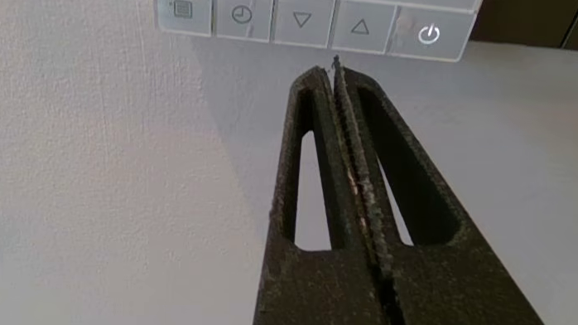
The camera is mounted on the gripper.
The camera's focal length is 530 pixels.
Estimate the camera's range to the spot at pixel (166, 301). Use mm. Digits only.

281

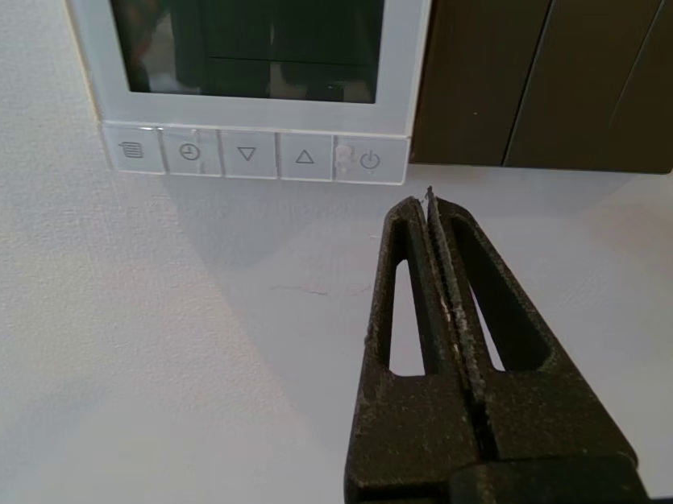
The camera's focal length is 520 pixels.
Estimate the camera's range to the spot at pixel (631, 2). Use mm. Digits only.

125

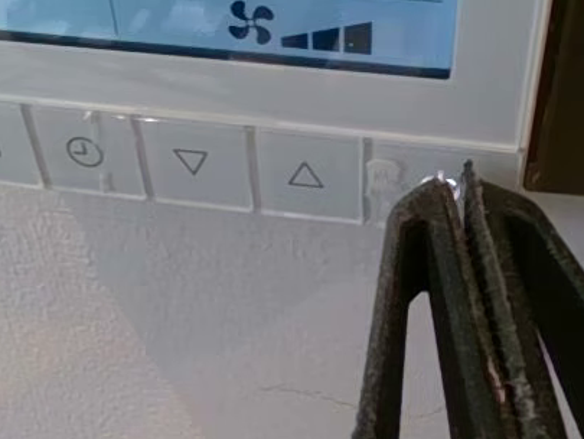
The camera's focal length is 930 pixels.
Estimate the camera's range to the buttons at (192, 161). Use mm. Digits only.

131

